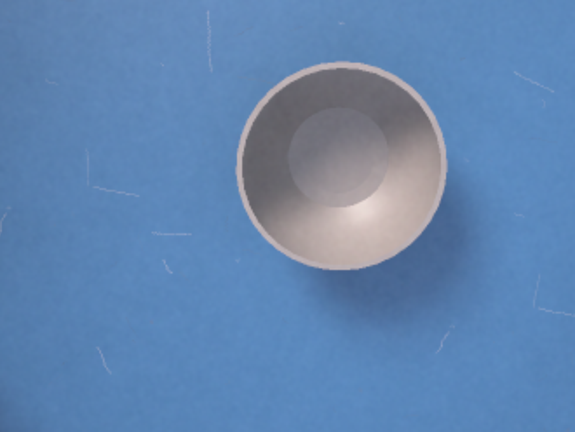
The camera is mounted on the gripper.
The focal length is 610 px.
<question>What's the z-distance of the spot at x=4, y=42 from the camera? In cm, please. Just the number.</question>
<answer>36.0</answer>
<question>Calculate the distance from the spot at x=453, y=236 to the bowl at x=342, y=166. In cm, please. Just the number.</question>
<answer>8.3</answer>
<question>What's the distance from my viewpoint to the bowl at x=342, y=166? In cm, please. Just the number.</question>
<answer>36.4</answer>
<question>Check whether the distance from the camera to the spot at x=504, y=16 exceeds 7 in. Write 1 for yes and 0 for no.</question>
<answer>1</answer>
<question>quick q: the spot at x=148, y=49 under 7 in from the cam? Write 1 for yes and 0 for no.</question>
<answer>0</answer>
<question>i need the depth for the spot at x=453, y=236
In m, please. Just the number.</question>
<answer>0.375</answer>
